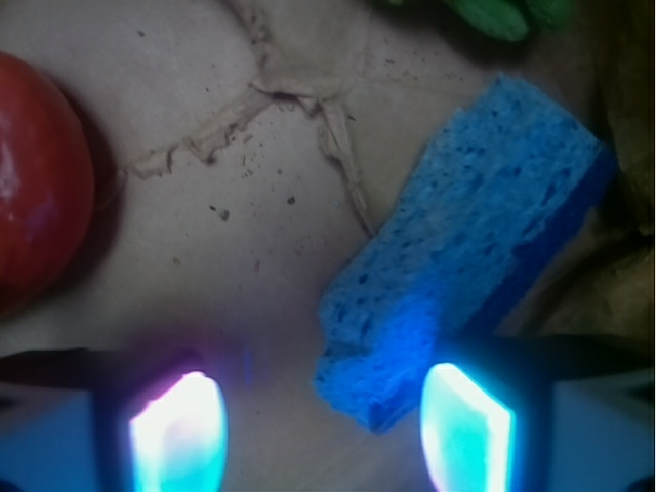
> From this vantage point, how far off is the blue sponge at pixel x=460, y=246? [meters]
0.076 m
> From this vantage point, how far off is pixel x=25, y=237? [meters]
0.061 m
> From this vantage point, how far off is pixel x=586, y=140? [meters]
0.071 m
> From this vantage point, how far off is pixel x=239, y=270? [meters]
0.085 m
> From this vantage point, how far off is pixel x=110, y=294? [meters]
0.084 m
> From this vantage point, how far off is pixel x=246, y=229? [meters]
0.084 m
